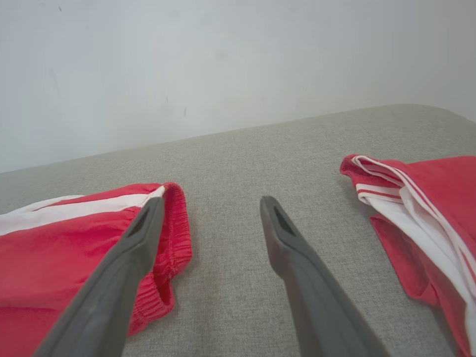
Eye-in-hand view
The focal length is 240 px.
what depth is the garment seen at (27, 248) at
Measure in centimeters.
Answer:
roughly 20.6 centimeters
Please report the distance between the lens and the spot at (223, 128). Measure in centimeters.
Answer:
roughly 55.5 centimeters
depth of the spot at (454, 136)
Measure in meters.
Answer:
roughly 0.298 meters
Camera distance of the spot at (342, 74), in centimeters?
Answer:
roughly 49.7 centimeters
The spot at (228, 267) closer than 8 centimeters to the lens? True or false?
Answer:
false
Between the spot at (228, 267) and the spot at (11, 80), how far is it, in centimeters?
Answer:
roughly 62.5 centimeters
